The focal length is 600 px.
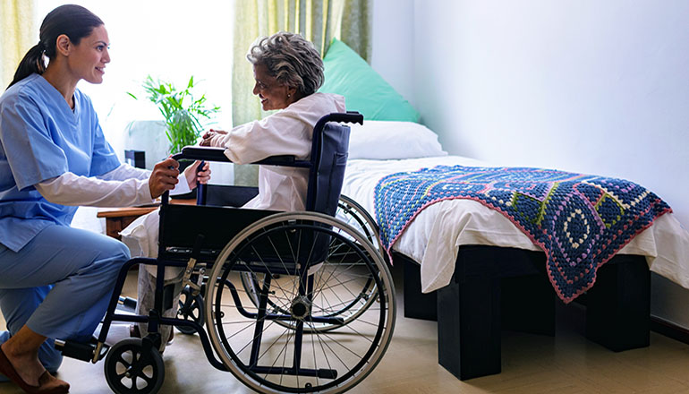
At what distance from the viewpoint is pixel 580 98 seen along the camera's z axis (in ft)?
8.26

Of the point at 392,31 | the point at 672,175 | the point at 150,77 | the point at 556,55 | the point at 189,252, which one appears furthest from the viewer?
the point at 392,31

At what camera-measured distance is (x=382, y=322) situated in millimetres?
1596

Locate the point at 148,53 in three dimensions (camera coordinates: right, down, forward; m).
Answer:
(-1.09, -0.80, 3.35)

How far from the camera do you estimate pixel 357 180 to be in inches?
103

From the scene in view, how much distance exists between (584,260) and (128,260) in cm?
134

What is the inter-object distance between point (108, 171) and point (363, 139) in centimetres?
146

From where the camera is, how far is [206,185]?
198 cm

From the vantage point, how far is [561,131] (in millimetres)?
2648

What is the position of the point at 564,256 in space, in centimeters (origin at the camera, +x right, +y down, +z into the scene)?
(66, 18, 180)

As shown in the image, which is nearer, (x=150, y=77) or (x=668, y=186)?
(x=668, y=186)

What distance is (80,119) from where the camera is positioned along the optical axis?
1.84 meters

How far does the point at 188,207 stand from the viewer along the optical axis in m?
1.58

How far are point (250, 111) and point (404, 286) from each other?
1712 mm

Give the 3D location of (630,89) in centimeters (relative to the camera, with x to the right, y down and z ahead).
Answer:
(107, -40, 226)

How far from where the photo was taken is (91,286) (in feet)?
5.42

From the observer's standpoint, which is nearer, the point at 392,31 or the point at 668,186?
the point at 668,186

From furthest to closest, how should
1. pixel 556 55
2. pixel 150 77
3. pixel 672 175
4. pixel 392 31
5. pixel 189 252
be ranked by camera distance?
pixel 392 31 > pixel 150 77 > pixel 556 55 > pixel 672 175 > pixel 189 252

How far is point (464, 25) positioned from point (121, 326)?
2.48 metres

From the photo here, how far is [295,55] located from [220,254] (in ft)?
1.99

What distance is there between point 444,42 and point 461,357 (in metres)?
2.35

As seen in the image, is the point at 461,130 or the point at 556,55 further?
the point at 461,130

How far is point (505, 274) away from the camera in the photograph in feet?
5.92
